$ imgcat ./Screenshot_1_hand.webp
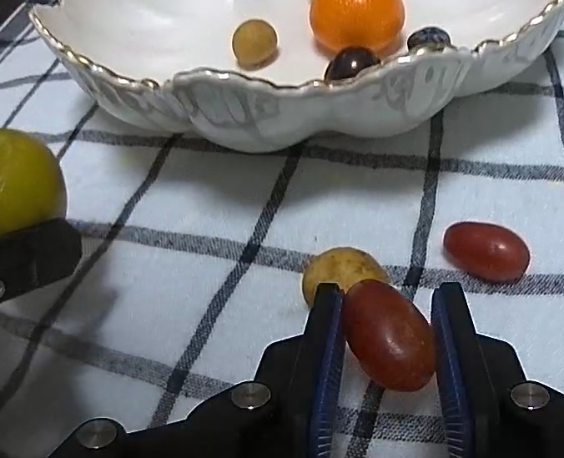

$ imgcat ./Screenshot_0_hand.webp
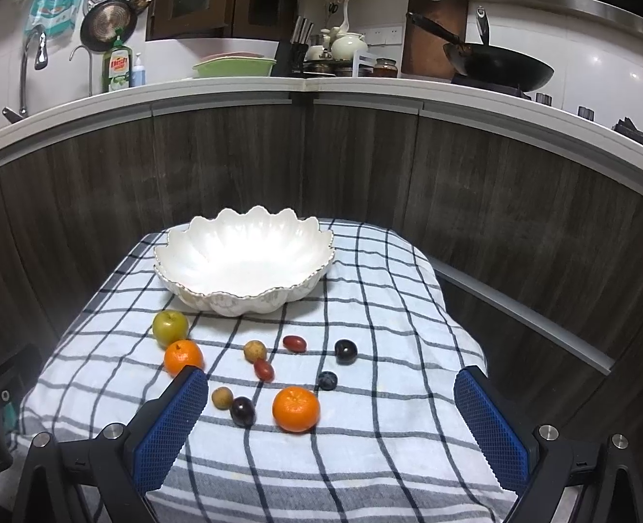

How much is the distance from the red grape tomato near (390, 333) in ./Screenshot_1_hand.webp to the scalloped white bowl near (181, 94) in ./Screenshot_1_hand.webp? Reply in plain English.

Around 9.3 centimetres, point to point.

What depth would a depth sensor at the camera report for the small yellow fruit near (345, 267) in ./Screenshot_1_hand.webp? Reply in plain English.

It's roughly 15.4 centimetres from the lens.

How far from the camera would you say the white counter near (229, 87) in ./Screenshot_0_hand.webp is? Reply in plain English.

It's roughly 62.0 centimetres from the lens.

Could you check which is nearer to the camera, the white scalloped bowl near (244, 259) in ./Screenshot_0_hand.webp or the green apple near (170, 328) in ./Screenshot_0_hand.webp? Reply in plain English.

Closer: the green apple

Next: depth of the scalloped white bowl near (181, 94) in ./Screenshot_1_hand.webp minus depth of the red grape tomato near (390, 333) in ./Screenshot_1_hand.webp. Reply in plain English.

3.5 centimetres.

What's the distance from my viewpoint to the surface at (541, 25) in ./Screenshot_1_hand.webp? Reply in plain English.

Depth: 14.8 centimetres.

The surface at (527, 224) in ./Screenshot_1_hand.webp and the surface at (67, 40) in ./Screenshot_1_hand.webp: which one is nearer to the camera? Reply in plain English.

The surface at (527, 224) in ./Screenshot_1_hand.webp.

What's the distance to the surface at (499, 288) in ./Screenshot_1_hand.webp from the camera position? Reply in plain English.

It's about 16.1 centimetres away.

